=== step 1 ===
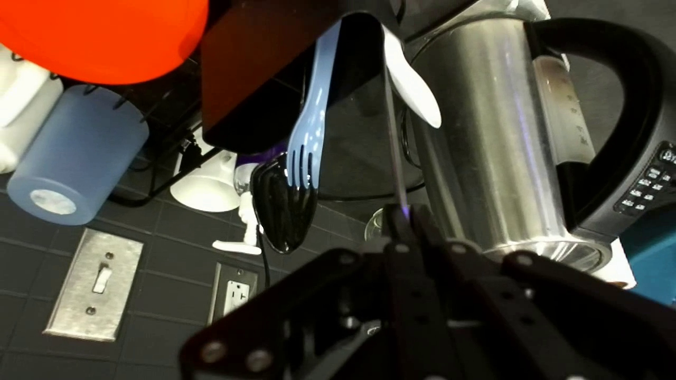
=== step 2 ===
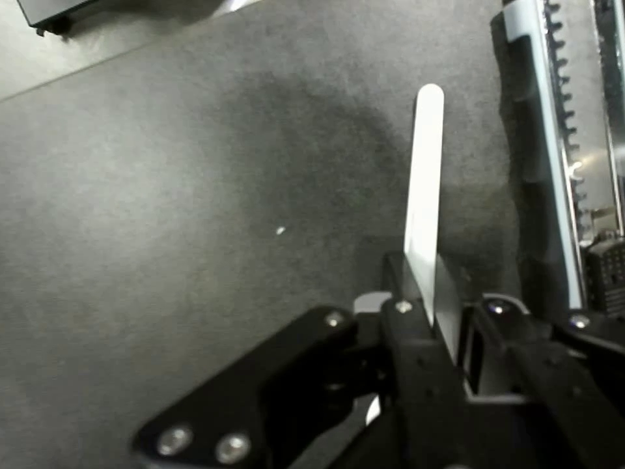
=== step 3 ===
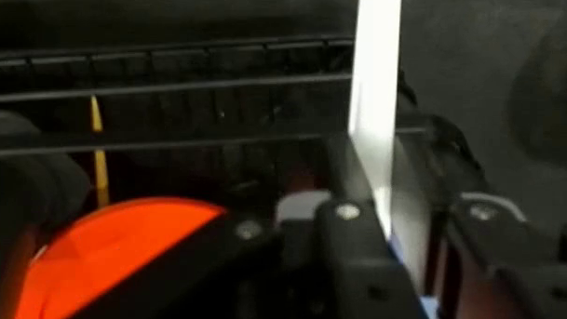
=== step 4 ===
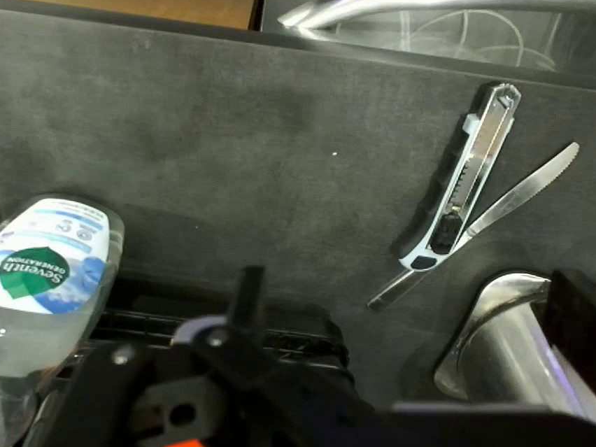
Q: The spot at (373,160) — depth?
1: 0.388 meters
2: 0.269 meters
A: 1
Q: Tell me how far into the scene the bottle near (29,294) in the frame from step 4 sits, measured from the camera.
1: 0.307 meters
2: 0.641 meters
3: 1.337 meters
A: 1
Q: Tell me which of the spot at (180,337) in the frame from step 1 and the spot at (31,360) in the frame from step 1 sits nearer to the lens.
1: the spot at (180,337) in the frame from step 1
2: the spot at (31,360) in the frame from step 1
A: 2
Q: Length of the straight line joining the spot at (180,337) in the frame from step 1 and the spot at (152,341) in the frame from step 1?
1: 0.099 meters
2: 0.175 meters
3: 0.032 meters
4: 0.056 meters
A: 3
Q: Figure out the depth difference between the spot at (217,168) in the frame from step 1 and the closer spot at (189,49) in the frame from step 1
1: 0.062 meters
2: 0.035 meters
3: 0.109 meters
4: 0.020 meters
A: 3
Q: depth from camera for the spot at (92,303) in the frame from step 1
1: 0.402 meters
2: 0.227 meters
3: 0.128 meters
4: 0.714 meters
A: 1
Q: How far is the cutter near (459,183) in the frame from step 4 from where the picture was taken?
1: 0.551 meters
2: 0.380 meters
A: 2
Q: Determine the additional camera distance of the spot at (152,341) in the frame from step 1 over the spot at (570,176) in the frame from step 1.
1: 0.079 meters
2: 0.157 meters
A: 2
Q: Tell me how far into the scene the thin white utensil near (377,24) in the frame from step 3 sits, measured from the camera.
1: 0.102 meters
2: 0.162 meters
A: 2
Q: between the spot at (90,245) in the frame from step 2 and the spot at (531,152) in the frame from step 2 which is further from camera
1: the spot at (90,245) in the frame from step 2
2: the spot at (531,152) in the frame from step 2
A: 1
